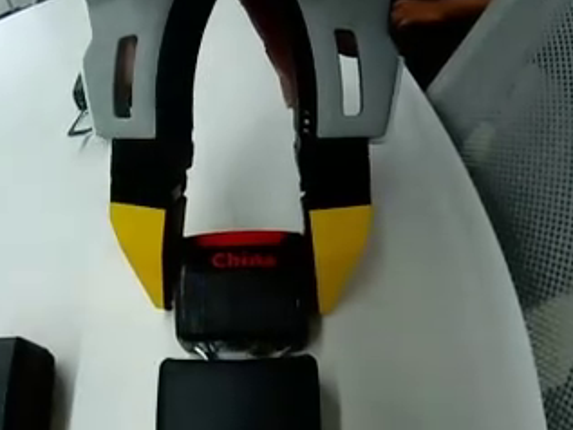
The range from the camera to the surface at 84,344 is 13.6 cm.
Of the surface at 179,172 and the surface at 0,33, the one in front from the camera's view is the surface at 179,172.
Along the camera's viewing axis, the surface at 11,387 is 9.9 cm out.
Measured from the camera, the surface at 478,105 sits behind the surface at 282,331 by 10.5 cm.
